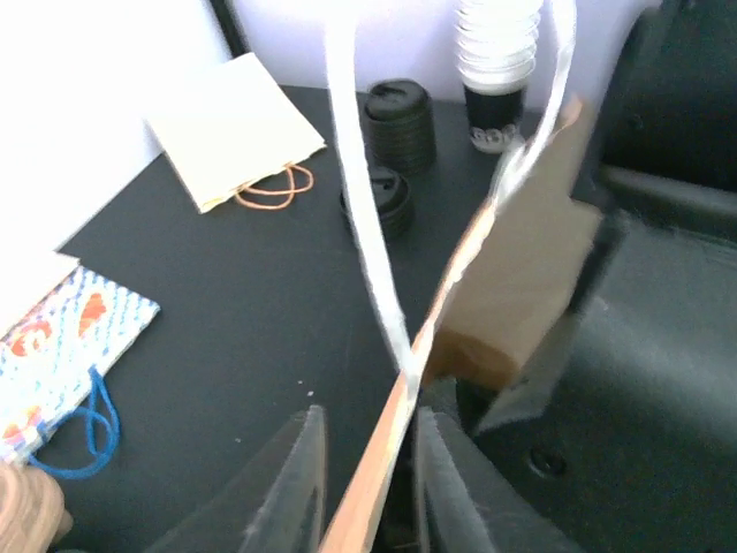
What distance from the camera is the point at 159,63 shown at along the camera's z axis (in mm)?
757

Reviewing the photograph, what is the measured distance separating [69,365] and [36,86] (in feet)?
1.289

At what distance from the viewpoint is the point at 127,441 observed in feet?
1.460

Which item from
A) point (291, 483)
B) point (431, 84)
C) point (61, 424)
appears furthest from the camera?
point (431, 84)

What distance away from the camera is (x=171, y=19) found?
2.482 ft

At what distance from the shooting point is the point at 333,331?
1.581 feet

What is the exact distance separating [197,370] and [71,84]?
0.483 m

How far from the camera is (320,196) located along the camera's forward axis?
2.035ft

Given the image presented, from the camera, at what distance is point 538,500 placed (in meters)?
0.080

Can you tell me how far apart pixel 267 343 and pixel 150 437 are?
145mm

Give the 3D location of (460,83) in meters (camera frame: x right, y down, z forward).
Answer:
(0.145, -0.314, 0.720)

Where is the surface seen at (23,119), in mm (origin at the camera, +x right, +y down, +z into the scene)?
(-471, -218, 607)

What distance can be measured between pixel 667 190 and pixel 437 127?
577 mm

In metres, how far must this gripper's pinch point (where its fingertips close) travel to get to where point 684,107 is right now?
0.112

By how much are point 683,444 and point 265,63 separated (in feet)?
3.188

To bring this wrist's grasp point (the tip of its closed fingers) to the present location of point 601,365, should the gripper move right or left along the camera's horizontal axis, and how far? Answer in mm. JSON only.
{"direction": "right", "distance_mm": 36}

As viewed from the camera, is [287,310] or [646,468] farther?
[287,310]

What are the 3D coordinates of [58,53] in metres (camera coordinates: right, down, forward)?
(-0.435, -0.316, 0.624)

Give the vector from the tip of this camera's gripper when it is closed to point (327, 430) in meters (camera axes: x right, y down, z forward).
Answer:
(-0.039, 0.106, 0.320)

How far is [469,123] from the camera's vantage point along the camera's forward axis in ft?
1.984

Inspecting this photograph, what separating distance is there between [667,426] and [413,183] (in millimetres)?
557

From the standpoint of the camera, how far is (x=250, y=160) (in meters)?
0.678

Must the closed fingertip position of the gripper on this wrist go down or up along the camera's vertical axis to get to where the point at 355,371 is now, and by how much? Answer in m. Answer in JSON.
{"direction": "down", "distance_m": 0.058}

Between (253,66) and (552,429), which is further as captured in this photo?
(253,66)

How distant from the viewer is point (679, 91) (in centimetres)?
11.2

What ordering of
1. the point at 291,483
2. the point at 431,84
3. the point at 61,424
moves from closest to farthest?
the point at 291,483, the point at 61,424, the point at 431,84

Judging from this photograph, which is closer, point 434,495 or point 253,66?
point 434,495
